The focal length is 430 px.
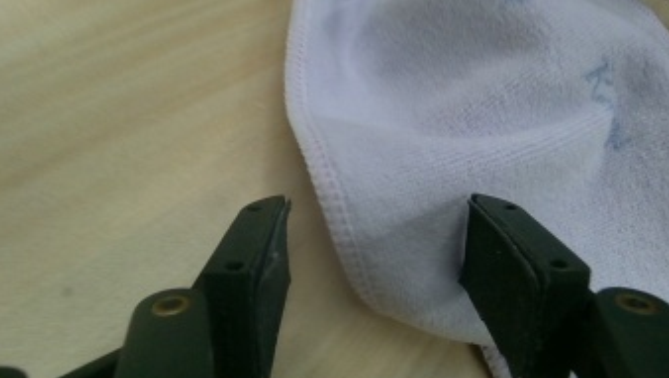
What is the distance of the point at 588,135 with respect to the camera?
0.539ft

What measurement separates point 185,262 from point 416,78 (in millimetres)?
105

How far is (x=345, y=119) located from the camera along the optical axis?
0.130 metres

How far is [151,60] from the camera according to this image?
147mm

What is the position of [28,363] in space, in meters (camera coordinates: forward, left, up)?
(0.096, 0.070, -0.040)

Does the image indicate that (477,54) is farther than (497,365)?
Yes

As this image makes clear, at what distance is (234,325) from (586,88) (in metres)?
0.161

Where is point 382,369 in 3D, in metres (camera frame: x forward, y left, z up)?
(0.130, -0.015, -0.055)

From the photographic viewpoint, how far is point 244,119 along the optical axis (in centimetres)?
15.2

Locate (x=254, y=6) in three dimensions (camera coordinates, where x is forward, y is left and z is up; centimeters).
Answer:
(18.1, 3.3, 7.6)

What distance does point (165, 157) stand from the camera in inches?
5.21

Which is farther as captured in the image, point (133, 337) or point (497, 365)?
point (497, 365)

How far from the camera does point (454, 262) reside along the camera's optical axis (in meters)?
0.113

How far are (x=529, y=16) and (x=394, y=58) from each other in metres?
0.052

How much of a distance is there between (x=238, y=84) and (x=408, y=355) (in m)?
0.111

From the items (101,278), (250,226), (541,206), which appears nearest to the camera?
(250,226)

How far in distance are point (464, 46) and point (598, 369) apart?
13.0cm

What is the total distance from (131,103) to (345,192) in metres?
0.081

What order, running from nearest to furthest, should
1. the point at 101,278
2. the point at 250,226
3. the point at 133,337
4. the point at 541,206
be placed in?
the point at 133,337
the point at 250,226
the point at 101,278
the point at 541,206

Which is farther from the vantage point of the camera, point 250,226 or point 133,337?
point 250,226

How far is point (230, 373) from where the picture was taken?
2.87 inches

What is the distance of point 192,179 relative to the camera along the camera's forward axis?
0.437 ft

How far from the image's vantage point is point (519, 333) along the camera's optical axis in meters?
0.076
